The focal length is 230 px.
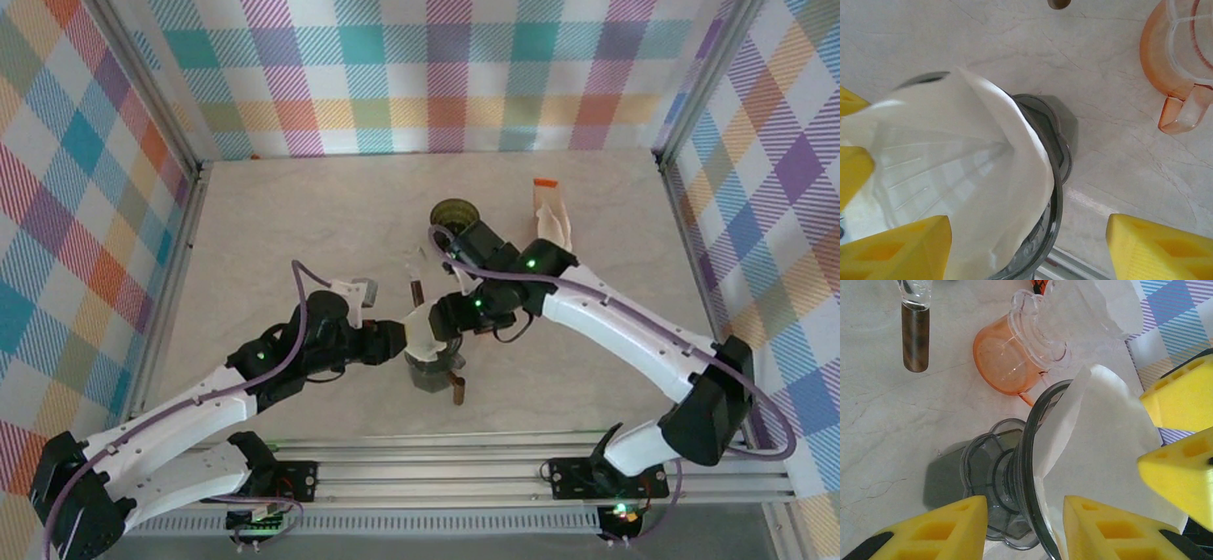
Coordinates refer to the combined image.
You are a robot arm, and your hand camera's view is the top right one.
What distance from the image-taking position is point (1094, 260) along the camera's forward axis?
0.27 meters

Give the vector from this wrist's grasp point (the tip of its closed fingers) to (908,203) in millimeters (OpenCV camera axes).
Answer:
(-67, 1, 38)

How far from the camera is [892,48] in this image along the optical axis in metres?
0.31

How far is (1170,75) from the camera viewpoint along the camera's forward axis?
0.20m

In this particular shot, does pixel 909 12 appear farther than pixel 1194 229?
Yes

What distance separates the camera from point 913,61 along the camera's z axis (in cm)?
30.1

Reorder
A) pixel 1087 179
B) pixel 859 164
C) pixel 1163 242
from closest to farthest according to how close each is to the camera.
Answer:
pixel 1163 242 < pixel 859 164 < pixel 1087 179

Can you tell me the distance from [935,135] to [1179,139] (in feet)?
0.73

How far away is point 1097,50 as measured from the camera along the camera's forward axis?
231 millimetres

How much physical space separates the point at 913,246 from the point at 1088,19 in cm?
24.3

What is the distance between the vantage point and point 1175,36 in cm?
13.3

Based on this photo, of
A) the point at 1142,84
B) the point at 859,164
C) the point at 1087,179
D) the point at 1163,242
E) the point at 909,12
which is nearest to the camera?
the point at 1163,242

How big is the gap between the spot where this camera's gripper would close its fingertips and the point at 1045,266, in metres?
0.24

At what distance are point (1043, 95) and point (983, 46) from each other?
3.63 inches

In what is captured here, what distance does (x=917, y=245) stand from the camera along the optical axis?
0.07m

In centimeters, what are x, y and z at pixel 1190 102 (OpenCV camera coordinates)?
(11.3, -2.5, 15.3)

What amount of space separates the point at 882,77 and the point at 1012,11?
207 millimetres

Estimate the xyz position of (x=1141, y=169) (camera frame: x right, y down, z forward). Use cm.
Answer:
(12.3, 3.0, 23.9)

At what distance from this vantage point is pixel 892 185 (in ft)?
0.41

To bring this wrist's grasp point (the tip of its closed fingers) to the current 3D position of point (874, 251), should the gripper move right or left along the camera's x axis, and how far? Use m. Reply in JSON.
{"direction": "left", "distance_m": 0.048}

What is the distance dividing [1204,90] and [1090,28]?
0.12m

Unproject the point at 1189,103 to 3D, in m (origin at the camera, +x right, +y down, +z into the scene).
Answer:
(0.112, -0.025, 0.153)

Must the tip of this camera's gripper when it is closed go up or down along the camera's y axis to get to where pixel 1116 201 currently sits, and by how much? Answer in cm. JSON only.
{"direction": "down", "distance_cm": 3.2}

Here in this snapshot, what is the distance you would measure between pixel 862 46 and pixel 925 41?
0.11m

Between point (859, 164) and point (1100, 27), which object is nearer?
point (859, 164)

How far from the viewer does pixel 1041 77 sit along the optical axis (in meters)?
0.25

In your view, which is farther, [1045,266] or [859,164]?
[1045,266]
